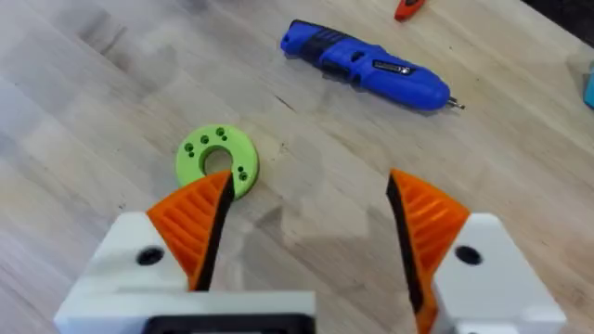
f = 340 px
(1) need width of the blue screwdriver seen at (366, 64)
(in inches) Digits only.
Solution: 2.0
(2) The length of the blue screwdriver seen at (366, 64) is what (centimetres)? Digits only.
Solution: 19.6
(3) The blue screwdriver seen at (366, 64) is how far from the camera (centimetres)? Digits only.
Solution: 37.0
